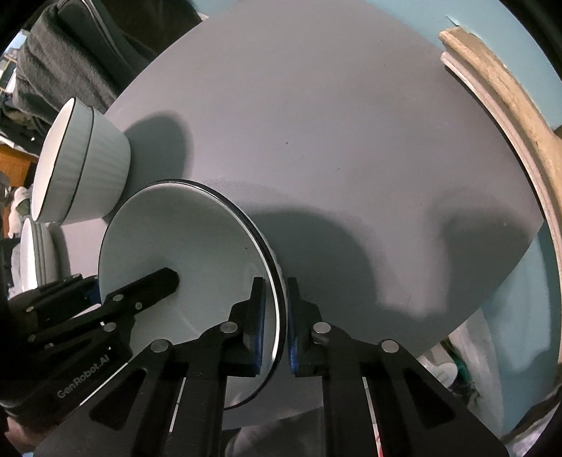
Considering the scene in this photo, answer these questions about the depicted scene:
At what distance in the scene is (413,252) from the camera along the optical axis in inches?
4.32

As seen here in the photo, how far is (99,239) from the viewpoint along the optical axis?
0.18m

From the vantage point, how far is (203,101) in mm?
150

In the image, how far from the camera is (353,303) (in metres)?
0.12

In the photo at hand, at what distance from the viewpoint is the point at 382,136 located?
0.384 feet

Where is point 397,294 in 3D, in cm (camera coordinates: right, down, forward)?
(6.7, 3.7, 11.0)

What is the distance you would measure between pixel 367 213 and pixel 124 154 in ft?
0.62

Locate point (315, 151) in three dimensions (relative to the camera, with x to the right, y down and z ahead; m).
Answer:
(0.021, -0.046, 0.127)

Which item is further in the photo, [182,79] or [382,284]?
[182,79]

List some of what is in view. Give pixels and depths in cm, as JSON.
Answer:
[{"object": "grey round tabletop", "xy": [336, 122], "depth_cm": 12.5}]

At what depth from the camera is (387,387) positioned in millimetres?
50

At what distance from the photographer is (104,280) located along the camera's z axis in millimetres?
111

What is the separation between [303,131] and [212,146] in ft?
0.21

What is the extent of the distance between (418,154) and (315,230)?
80mm

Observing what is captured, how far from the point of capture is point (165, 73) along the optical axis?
0.17m

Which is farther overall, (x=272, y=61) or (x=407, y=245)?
(x=272, y=61)
